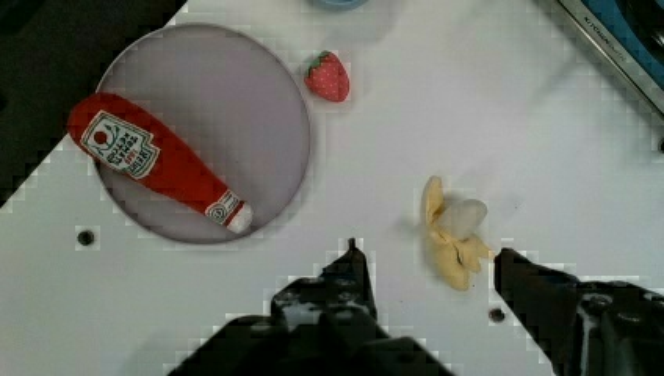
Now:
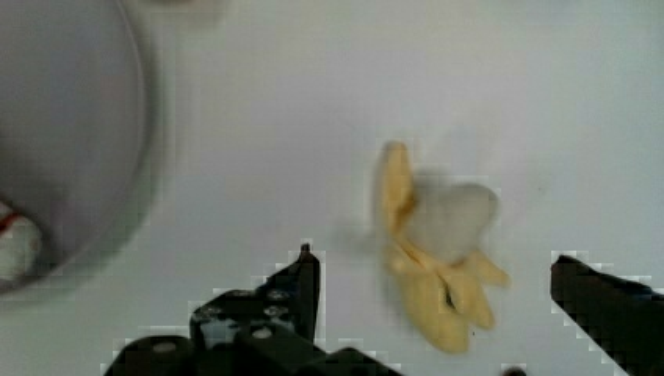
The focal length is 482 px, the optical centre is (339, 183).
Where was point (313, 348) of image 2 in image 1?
on the gripper
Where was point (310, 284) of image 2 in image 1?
on the gripper
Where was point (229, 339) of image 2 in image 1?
on the gripper
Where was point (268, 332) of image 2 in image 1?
on the gripper
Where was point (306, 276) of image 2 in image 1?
on the gripper
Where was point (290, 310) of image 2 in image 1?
on the gripper
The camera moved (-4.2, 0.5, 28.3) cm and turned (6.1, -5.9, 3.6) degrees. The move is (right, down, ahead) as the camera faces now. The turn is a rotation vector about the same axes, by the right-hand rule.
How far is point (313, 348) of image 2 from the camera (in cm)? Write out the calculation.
Match in image 1: it moves with the camera, so can't triangulate
Estimated depth ≈ 9.8 cm
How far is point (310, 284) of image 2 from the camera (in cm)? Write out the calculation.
Match in image 1: it moves with the camera, so can't triangulate
Estimated depth ≈ 13.3 cm
